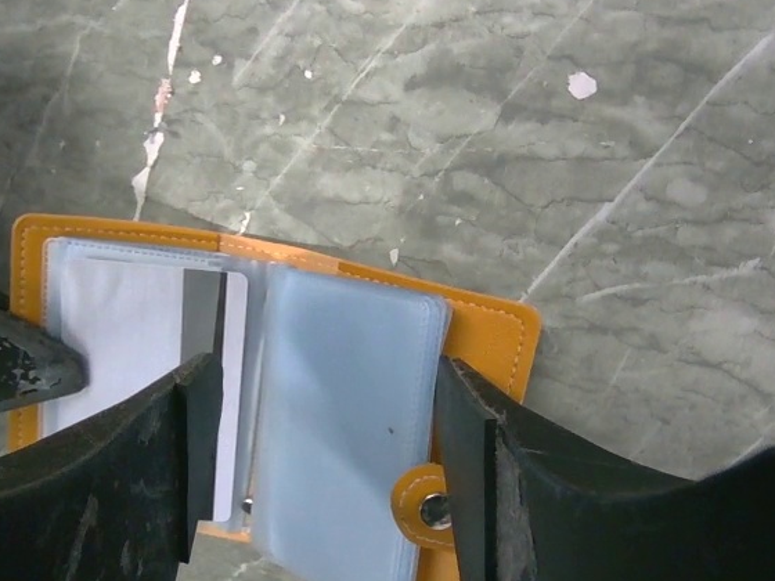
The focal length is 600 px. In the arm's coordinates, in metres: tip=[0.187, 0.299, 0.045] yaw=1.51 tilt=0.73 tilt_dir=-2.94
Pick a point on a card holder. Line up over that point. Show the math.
Card holder: pixel (353, 331)
Where the gripper would land: (344, 353)
Gap right in the image ≈ 0.003 m
Gap up in the image ≈ 0.006 m
Image right, in the arm's axes = (cos(yaw), sin(yaw)) = (cos(1.51), sin(1.51)) = (0.061, 0.998)
Image up, in the arm's axes = (-sin(yaw), cos(yaw)) = (-0.998, 0.061)
Move = gap right × image right + gap up × image up = 0.003 × (0.061, 0.998) + 0.006 × (-0.998, 0.061) = (-0.006, 0.003) m
Goal = tip + move = (0.187, 0.299) + (-0.006, 0.003) = (0.181, 0.302) m
Length of the move = √((-0.006)² + 0.003²) = 0.007 m
Lined up already (within 0.02 m)? 0.007 < 0.02, so yes
